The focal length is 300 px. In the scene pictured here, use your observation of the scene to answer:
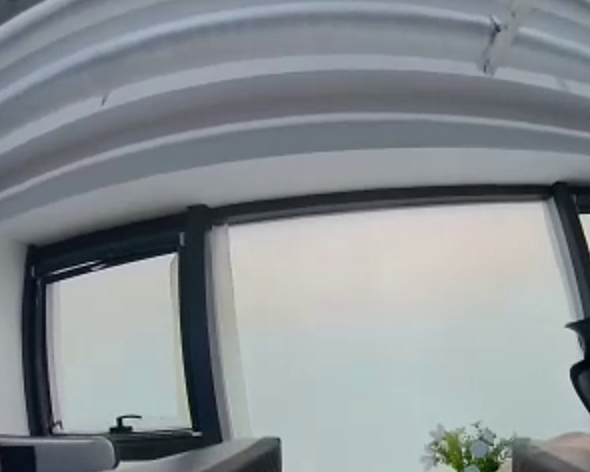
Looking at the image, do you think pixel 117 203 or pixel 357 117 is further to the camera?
pixel 117 203

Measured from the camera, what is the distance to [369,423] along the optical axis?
96.5cm

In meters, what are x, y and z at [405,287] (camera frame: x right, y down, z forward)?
(0.435, 0.198, 1.142)

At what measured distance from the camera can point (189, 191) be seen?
115.9 centimetres

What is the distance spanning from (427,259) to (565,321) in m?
0.751

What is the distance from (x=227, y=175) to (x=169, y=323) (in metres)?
0.611

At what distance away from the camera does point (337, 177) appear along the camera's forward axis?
1.150 metres

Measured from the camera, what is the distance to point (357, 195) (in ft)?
4.092

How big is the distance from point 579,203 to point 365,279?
1.192 m

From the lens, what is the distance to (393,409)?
97.0 centimetres

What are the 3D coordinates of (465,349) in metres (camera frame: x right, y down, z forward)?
(0.666, 0.443, 1.013)

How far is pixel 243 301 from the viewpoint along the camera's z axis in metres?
1.206

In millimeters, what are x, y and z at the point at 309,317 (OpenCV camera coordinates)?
(46, 309, 1147)

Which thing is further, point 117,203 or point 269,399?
point 117,203

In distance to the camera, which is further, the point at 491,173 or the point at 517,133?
the point at 491,173

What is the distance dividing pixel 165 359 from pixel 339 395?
69.8 centimetres

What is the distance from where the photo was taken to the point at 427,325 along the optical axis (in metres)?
1.072

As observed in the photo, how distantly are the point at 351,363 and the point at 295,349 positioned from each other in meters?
0.221

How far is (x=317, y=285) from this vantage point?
1189mm

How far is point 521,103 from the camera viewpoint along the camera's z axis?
1.003 metres

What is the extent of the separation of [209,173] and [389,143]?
1.989ft
